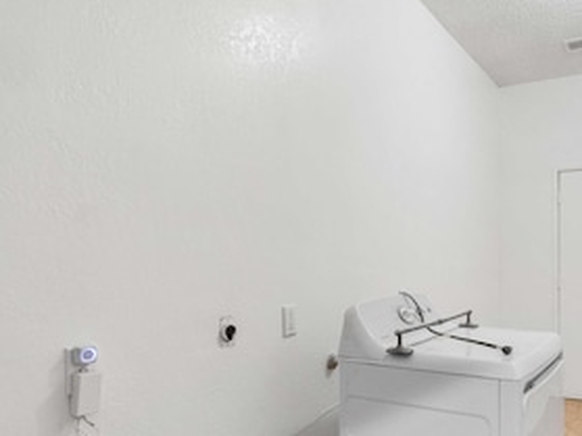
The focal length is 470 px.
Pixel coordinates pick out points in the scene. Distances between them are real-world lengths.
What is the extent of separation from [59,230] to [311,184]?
0.92m

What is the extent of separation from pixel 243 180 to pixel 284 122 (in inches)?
12.4

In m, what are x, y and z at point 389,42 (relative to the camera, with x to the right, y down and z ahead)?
(0.56, -0.92, 2.53)

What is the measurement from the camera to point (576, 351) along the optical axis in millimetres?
3303

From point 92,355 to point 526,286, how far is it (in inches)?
134

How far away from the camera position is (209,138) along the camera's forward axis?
5.42ft

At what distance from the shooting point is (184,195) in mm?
1576

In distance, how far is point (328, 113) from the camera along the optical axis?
2.09 metres

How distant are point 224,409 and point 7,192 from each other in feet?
2.78

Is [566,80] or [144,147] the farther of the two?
[566,80]

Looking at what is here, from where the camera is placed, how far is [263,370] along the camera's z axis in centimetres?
174

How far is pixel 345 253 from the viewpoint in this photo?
2.12m

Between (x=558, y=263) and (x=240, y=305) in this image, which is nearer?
(x=240, y=305)

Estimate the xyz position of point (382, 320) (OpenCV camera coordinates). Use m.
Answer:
(0.33, 0.36, 1.59)

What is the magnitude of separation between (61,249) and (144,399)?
1.49 feet

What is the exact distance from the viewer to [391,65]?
8.30 ft

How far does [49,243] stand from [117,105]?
400 mm

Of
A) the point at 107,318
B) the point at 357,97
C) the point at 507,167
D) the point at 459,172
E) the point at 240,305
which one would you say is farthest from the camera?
the point at 507,167

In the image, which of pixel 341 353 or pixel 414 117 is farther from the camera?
pixel 414 117

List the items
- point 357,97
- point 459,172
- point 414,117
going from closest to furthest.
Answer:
point 357,97 < point 414,117 < point 459,172

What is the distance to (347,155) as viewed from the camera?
217 centimetres

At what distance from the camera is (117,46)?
4.83 ft

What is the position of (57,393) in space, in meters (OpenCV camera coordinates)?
(-0.51, 0.43, 1.30)
